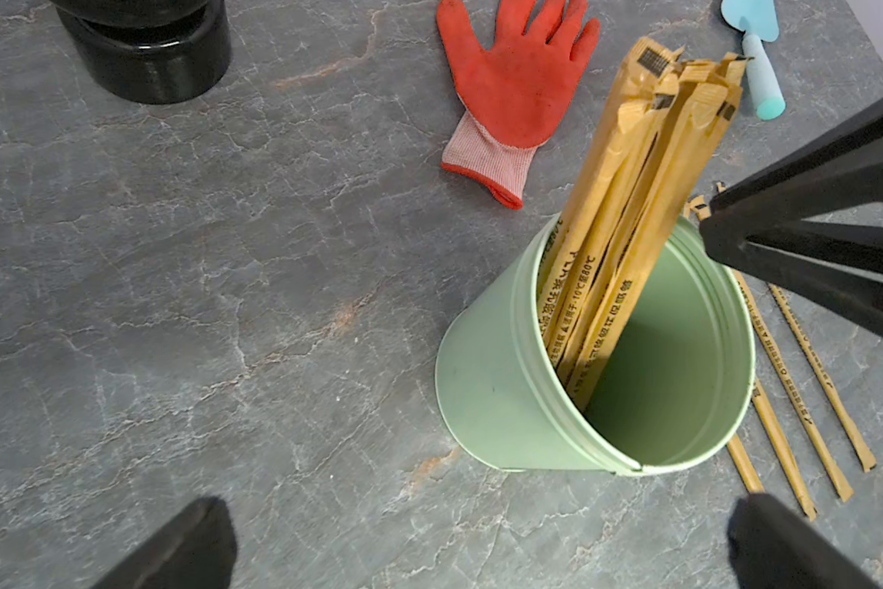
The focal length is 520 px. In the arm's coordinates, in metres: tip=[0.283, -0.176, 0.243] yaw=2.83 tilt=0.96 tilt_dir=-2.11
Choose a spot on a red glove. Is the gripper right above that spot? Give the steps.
Red glove: pixel (514, 73)
Where the gripper would land: (348, 512)
Offset right in the picture ≈ 0.104 m
Offset up in the picture ≈ 0.303 m
Picture right, in the arm's axes = (cos(yaw), sin(yaw)) = (cos(2.83), sin(2.83)) = (-0.952, 0.307)
Picture up, in the arm's axes = (-sin(yaw), cos(yaw)) = (-0.307, -0.952)
Move = offset right × picture right + offset up × picture up = 0.104 × (-0.952, 0.307) + 0.303 × (-0.307, -0.952) = (-0.192, -0.257) m
Goal = tip + move = (0.283, -0.176) + (-0.192, -0.257) = (0.091, -0.433) m
Distance to move = √((-0.192)² + (-0.257)²) = 0.321 m
Lined up (within 0.02 m)? 0.321 ≥ 0.02, so no
